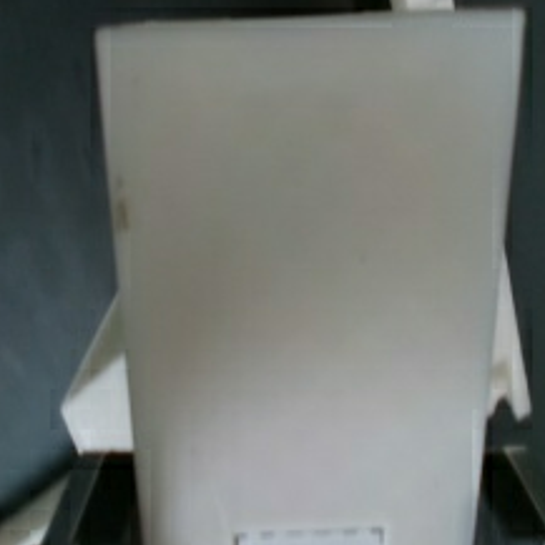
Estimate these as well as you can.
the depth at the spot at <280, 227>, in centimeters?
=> I'd estimate 6.1 cm.
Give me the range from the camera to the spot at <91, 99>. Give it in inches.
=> Close to 8.9 in.
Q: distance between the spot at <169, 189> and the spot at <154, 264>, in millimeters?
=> Somewhere around 7 mm.
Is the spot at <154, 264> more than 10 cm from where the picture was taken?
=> Nope.
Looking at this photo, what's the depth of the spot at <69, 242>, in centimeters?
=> 24.6 cm or so.
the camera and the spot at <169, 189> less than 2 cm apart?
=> Nope.
